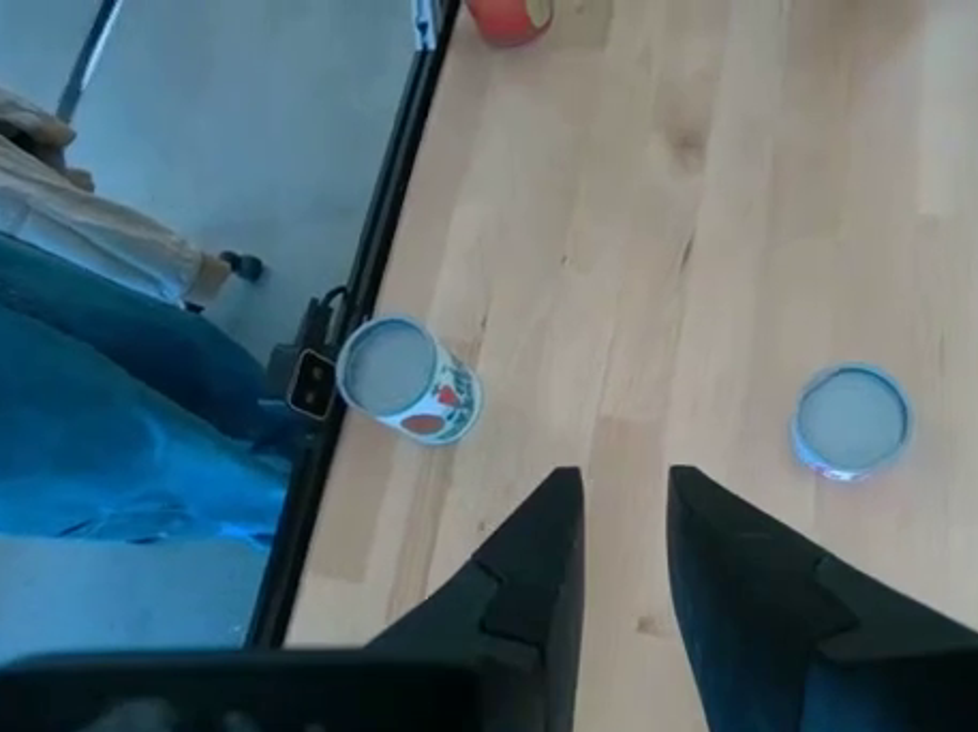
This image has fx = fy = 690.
Input: Still short of the can at (x=405, y=382) after the jaws advance 0.5 metres straight ahead? Yes or no?
Output: No.
Input: how far sideways is the can at (x=405, y=382) from the tool tip
Output: Left: 0.108 metres.
